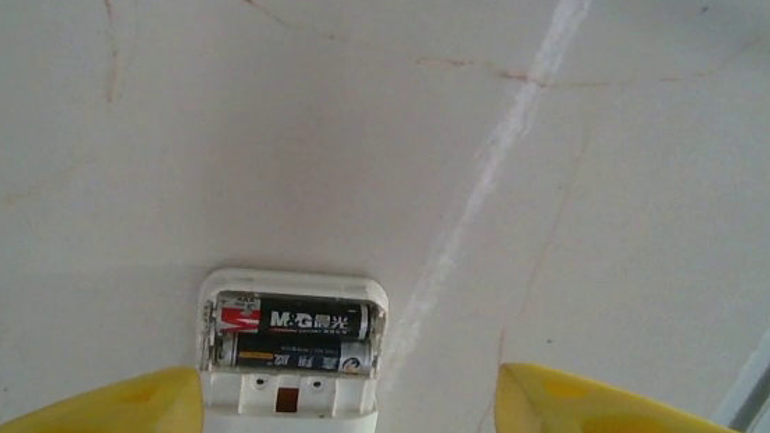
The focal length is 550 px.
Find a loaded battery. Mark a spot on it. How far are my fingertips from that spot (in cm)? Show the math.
Where the fingertips would meet: at (349, 393), depth ≈ 9.4 cm
Loaded battery: at (242, 312), depth ≈ 14.6 cm
Ahead = object depth - fingertip depth = 14.6 - 9.4 = 5.2 cm
Right of the fingertips ≈ -2.8 cm
Down from the fingertips ≈ -0.2 cm
Total distance = sqrt(ahead^2 + right^2 + down^2) = sqrt(5.2^2 + (-2.8)^2 + (-0.2)^2) = 5.9 cm
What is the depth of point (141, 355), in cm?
16.0
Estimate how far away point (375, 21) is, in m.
0.142
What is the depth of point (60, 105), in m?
0.140
